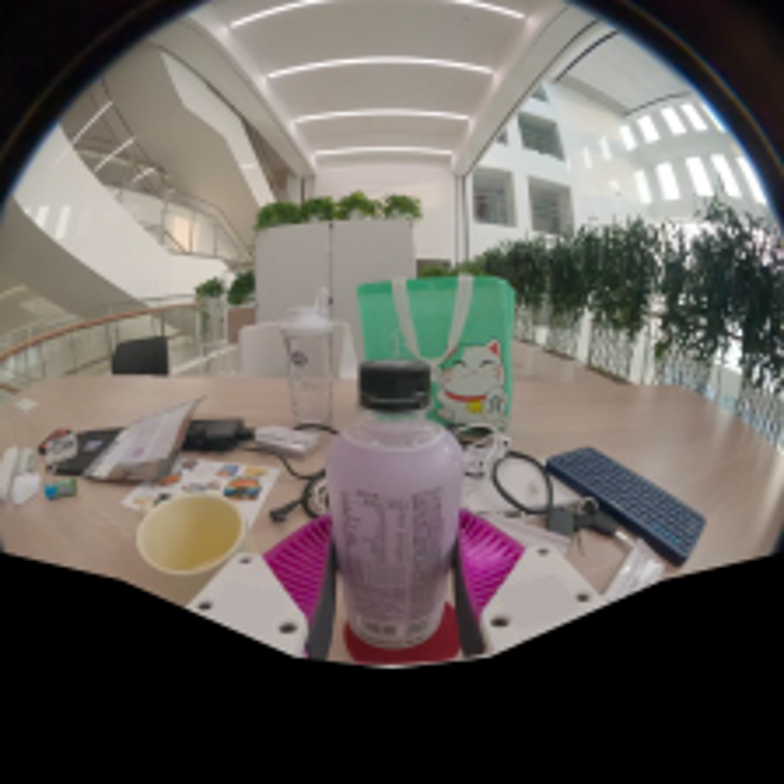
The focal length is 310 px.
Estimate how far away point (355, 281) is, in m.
2.737
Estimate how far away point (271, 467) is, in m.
0.404
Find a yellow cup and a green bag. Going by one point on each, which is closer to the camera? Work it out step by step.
Yellow cup: pixel (187, 533), depth: about 19.4 cm
Green bag: pixel (463, 323), depth: about 46.7 cm
Depths: 19.4 < 46.7
Answer: yellow cup
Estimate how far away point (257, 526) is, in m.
0.283
